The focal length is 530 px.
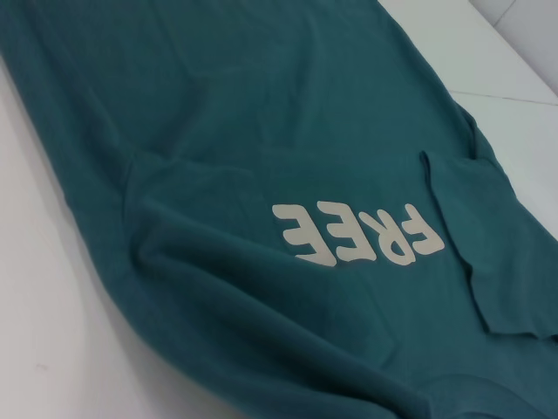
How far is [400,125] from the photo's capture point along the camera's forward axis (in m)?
0.53

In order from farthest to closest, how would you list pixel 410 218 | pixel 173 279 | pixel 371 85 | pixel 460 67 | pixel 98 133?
pixel 460 67
pixel 371 85
pixel 410 218
pixel 98 133
pixel 173 279

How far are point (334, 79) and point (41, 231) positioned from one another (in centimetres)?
34.0

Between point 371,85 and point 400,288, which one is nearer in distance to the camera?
point 400,288

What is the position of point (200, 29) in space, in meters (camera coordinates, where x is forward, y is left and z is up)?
(0.475, 0.065, 0.164)

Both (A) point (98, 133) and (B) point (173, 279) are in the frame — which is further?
(A) point (98, 133)

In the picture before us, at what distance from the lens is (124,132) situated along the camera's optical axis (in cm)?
34.9

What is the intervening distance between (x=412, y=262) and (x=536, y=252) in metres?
0.16

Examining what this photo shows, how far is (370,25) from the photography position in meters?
0.66

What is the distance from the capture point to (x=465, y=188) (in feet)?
1.65

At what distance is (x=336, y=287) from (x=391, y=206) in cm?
12.7

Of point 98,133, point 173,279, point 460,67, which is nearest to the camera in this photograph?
point 173,279

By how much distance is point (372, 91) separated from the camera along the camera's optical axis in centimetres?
55.2

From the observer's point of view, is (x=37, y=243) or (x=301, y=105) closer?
(x=37, y=243)

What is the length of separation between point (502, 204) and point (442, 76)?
22.8cm

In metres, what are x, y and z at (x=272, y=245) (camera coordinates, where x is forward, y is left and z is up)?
(0.338, 0.001, -0.021)

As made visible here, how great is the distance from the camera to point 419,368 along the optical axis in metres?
0.33

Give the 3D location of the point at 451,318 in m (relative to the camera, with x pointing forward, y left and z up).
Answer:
(0.374, -0.124, -0.073)

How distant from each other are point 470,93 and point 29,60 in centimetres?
52.4

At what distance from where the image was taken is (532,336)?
404mm

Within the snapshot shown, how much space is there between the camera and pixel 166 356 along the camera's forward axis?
0.846 ft

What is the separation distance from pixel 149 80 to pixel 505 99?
519mm

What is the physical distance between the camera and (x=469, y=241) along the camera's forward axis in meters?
0.45
